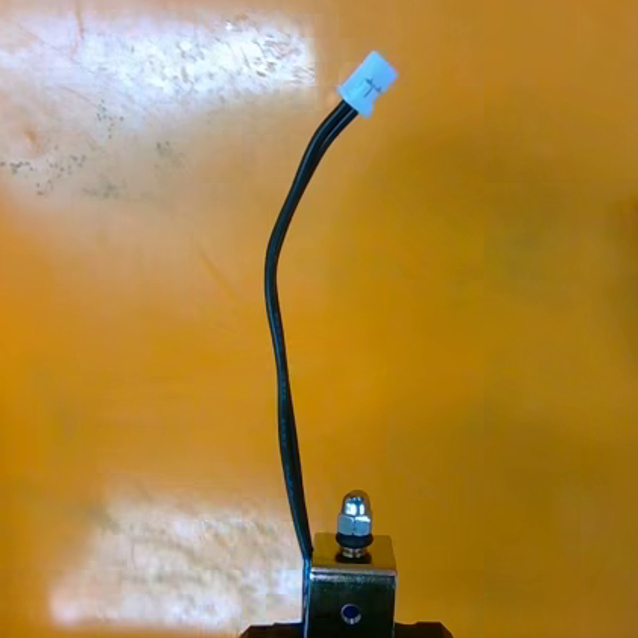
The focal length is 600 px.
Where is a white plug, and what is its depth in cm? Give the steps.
Position in the image: (368, 83)
Endpoints: (350, 105), (387, 63)
Size in the image = √((387 − 350)² + (105 − 63)²) = 56 px
Actual size ≈ 1.3 cm
Distance = focal length × actual size / size in the image = 600 × 1.3 / 56 = 13.9 cm
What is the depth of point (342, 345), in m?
0.171
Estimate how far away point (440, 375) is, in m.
0.173
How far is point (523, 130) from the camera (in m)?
0.152
